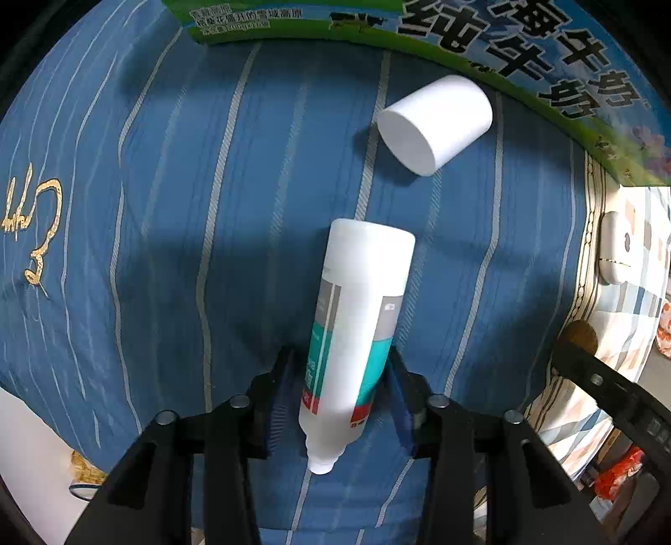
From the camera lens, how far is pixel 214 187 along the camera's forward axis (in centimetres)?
9.2

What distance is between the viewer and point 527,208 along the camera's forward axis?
99mm

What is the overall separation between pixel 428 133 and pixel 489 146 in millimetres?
46

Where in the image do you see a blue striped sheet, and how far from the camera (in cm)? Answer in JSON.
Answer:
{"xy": [189, 252], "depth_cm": 9.8}

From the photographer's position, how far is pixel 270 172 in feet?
0.302

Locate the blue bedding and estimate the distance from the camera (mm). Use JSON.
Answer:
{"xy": [168, 252], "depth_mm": 97}

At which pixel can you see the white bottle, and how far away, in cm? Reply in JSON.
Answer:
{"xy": [360, 310], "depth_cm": 8.7}

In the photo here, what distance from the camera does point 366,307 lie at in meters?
0.087

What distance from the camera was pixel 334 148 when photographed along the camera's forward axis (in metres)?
0.092

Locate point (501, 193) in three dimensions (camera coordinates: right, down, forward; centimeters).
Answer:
(7.7, -4.3, 9.8)

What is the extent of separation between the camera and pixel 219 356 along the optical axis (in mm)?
112

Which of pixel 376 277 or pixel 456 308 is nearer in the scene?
pixel 376 277

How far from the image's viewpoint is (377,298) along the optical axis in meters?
0.087

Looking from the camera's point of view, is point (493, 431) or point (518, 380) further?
point (518, 380)

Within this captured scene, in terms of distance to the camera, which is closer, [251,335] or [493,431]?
[493,431]

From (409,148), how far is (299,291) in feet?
0.236

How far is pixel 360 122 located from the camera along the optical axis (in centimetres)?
9.0

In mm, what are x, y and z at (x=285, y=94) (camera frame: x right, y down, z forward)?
(-21, -79, 84)

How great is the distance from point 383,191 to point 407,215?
0.014 m

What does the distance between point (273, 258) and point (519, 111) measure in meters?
0.150
